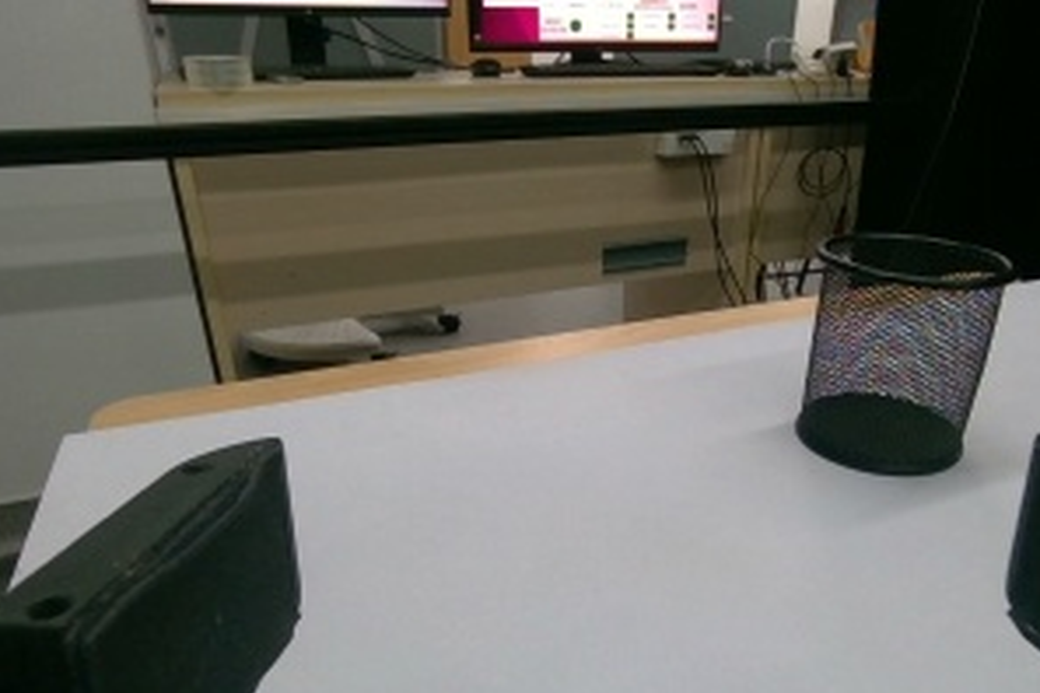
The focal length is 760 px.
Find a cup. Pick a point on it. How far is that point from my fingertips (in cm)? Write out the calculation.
Where the fingertips would meet: at (633, 470), depth: about 11.4 cm
Cup: at (908, 288), depth: about 32.8 cm
Ahead = object depth - fingertip depth = 32.8 - 11.4 = 21.4 cm
Right of the fingertips: about 13.7 cm
Down from the fingertips: about -6.4 cm
Straight-line distance = sqrt(ahead^2 + right^2 + down^2) = sqrt(21.4^2 + 13.7^2 + (-6.4)^2) = 26.2 cm
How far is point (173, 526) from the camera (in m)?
0.070
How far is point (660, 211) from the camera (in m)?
1.661
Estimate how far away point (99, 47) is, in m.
1.145
